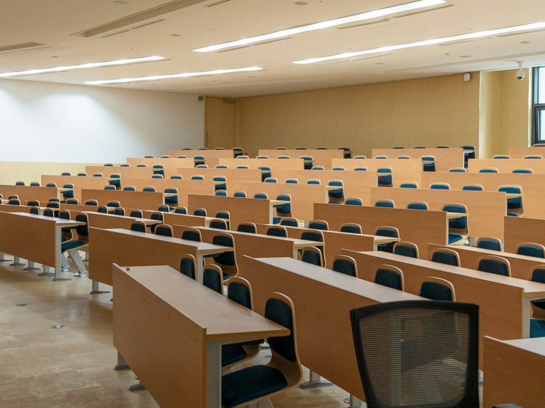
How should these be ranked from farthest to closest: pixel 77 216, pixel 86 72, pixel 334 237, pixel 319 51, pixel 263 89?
pixel 263 89
pixel 86 72
pixel 319 51
pixel 77 216
pixel 334 237

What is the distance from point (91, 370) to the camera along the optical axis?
5.15 meters

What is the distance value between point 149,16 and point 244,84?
951 cm

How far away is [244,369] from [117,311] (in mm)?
1541

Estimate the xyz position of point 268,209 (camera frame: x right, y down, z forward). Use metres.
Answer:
(-0.06, 0.08, 10.20)

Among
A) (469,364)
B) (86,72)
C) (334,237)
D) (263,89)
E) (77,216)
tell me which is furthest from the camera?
(263,89)

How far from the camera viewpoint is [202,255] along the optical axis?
20.5ft

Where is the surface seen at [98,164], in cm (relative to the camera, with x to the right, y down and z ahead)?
(-504, -114, 2031)

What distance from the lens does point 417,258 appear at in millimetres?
6114

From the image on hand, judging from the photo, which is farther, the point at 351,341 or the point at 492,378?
the point at 351,341

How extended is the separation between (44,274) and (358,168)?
6.69 m

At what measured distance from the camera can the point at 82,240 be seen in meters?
9.45

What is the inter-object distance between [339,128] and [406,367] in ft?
58.7

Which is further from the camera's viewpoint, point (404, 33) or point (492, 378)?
point (404, 33)

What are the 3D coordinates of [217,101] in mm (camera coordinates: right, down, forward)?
(-1835, -3406, 23243)

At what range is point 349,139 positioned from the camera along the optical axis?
65.7 feet

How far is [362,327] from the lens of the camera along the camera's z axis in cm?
267

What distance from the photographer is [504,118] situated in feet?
56.4

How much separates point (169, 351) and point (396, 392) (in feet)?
4.54

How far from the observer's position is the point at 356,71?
53.6 ft

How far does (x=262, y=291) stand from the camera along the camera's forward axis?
5216mm

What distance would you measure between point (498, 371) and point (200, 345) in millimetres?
1343

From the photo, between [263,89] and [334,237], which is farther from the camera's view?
[263,89]
